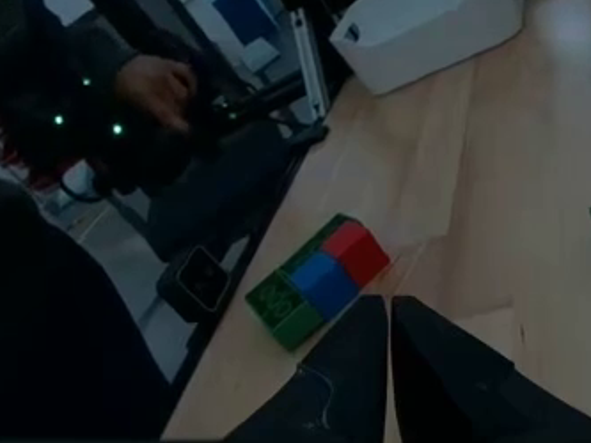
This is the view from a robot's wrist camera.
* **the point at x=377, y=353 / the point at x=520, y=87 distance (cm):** 45.2
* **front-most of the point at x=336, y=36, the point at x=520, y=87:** point at x=520, y=87
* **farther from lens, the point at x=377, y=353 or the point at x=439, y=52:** point at x=439, y=52
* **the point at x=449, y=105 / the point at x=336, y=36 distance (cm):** 18.6
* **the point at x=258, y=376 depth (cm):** 38.6
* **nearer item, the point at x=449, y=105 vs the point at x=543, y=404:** point at x=543, y=404
